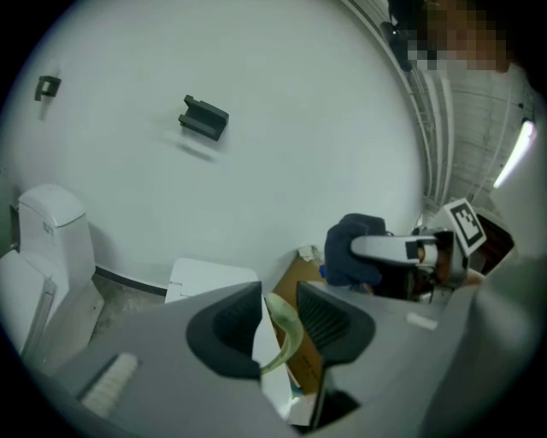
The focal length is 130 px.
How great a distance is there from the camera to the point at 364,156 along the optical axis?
0.764m

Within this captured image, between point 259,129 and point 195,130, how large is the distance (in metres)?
0.270

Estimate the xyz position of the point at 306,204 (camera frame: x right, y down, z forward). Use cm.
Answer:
(18.1, -8.4, 75.3)

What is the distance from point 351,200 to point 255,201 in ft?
2.361

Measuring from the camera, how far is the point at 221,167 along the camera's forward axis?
1.689 feet

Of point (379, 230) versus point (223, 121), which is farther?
point (223, 121)

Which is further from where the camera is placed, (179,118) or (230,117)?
(230,117)

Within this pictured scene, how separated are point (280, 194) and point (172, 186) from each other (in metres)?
0.519

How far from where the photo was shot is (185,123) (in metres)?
0.371

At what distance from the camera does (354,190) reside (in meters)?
0.852

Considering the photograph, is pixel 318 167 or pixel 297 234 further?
pixel 297 234

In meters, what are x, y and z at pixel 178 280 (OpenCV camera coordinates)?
(-0.382, 0.239, 0.404)

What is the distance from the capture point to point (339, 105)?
0.551 m

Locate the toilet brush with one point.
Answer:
[286, 329]

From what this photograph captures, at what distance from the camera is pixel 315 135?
590mm

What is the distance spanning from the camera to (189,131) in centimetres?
40.4

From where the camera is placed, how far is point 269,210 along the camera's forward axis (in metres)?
0.686

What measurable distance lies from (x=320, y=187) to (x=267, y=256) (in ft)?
1.792
